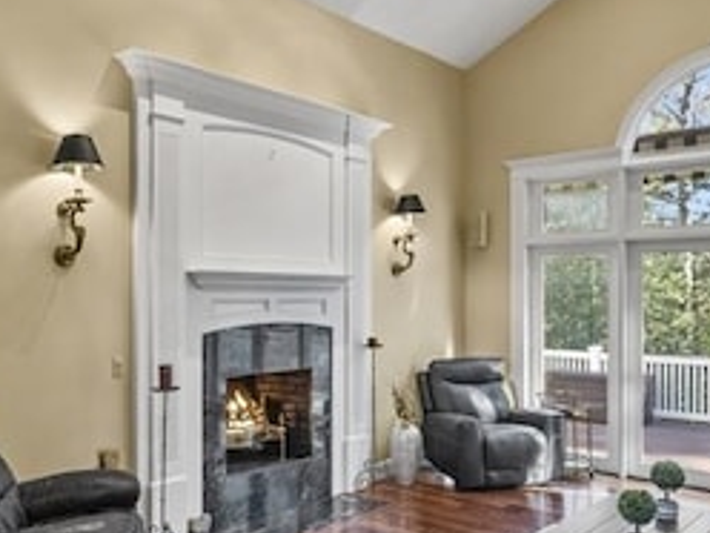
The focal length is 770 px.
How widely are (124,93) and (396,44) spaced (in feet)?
9.74

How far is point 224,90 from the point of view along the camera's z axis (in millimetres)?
4895

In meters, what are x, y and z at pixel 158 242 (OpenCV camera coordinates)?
(-1.18, -0.14, 4.51)

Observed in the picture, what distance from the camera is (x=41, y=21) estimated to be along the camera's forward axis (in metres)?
4.08

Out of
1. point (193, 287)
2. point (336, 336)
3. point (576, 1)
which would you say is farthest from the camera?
point (576, 1)

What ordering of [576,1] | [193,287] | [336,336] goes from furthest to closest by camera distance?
[576,1], [336,336], [193,287]

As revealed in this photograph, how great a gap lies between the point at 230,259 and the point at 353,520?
1959 mm

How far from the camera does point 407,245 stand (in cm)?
666

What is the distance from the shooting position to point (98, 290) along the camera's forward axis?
168 inches

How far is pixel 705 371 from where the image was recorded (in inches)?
252

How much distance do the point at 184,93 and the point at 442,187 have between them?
3165 millimetres

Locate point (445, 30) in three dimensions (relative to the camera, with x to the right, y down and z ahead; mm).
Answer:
(743, -2031, 6855)

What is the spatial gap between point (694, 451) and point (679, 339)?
909mm

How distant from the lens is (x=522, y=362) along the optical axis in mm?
7167

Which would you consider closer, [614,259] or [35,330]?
[35,330]

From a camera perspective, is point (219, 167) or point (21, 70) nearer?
point (21, 70)

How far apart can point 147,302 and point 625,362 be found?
416 cm

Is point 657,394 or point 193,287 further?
point 657,394

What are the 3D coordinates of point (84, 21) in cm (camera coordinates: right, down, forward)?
(-154, -137, 429)

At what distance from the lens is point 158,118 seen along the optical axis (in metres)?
4.54

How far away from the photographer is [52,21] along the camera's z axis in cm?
414

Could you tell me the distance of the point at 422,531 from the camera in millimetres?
4978

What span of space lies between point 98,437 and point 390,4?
13.2 feet
